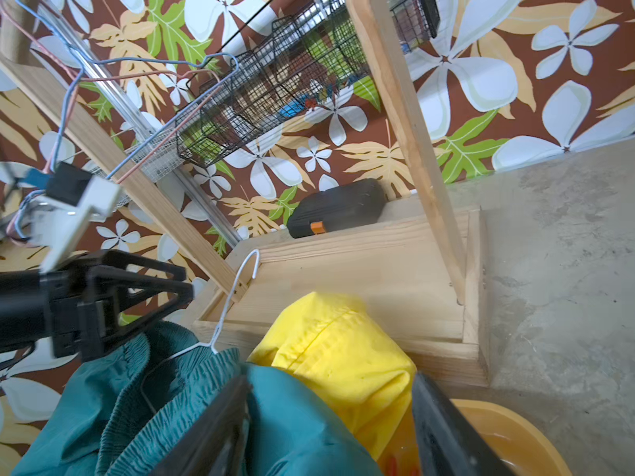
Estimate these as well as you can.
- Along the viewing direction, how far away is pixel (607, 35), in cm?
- Approximately 37.4 centimetres.
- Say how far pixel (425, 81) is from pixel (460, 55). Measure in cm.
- Approximately 6.5 centimetres.
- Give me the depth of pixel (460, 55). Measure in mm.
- It's roughly 454 millimetres from the lens.
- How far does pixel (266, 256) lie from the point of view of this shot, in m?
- Approximately 0.723 metres.
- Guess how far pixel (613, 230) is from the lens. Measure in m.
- I'd estimate 0.317 metres.
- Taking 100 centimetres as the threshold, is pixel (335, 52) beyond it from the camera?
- no
